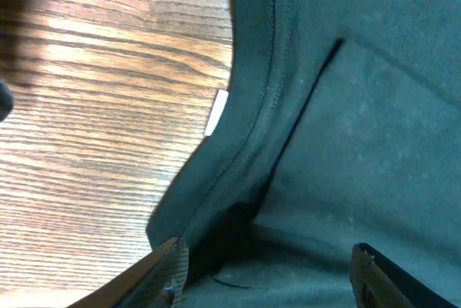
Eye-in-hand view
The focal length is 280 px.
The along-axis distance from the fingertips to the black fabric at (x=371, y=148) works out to 7.8 cm.
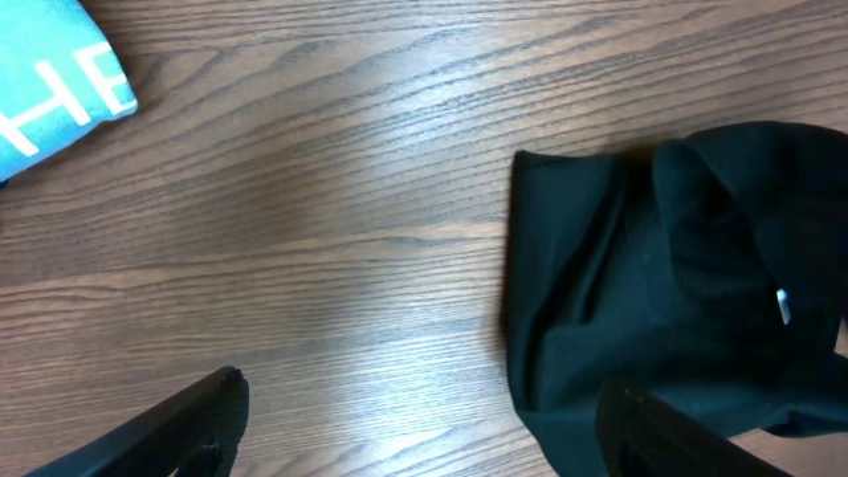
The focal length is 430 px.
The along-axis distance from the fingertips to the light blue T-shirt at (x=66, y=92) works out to 12.5 cm.
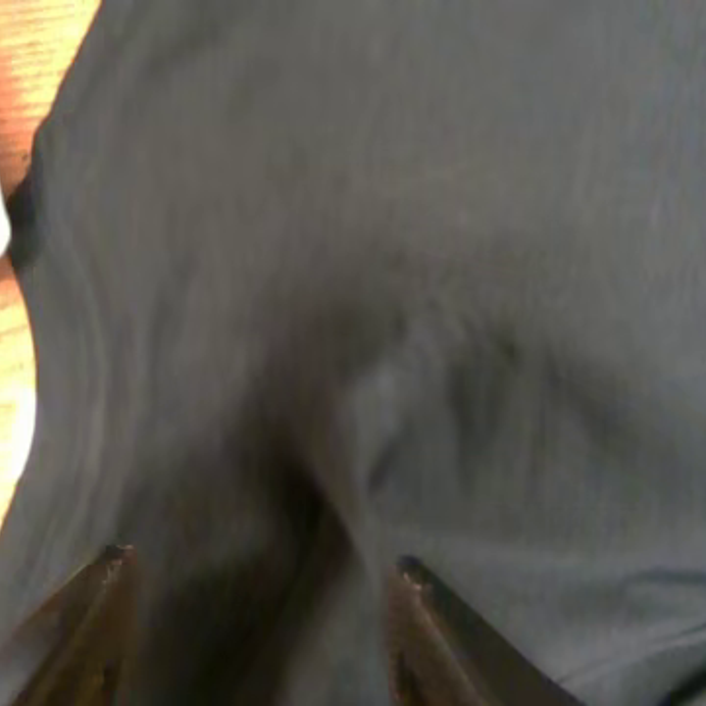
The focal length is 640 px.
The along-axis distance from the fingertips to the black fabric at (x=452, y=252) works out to 12.8 cm.
